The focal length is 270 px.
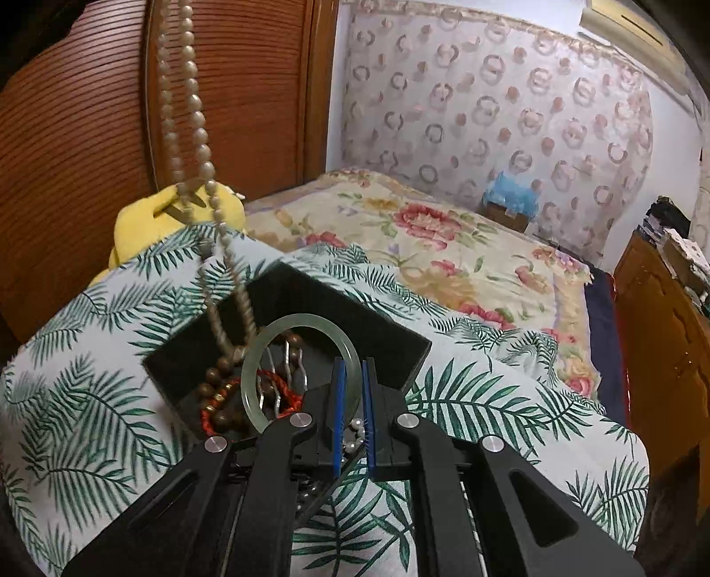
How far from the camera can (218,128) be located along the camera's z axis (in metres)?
0.729

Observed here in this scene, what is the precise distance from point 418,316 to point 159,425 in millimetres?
557

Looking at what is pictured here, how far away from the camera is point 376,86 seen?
5.095 feet

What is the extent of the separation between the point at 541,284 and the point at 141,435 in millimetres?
1066

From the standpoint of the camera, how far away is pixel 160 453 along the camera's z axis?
0.434 feet

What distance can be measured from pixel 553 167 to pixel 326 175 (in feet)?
4.817

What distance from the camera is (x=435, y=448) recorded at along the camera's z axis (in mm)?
65

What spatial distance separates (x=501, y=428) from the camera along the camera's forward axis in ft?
0.545

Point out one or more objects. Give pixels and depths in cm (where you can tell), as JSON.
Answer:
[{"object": "wooden wardrobe", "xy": [89, 133]}, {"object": "necklace", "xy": [195, 133]}, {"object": "palm-leaf cloth", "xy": [488, 400], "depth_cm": 18.3}, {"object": "pale green jade bangle", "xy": [262, 355]}, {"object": "red cord bracelet", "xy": [213, 417]}, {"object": "black box", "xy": [284, 284], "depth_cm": 20.3}]

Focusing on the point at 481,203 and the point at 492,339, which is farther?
the point at 481,203

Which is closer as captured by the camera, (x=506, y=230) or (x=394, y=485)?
(x=394, y=485)

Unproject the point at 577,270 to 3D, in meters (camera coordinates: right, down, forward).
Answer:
(0.974, -0.128, 0.893)

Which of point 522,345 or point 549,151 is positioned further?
point 549,151

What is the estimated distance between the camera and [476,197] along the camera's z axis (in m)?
1.713

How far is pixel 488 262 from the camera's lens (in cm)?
86.9

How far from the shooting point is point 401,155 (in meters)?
1.813

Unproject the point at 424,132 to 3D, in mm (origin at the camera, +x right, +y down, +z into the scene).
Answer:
(501, -1177, 1624)

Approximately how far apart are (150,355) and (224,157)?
0.952 meters
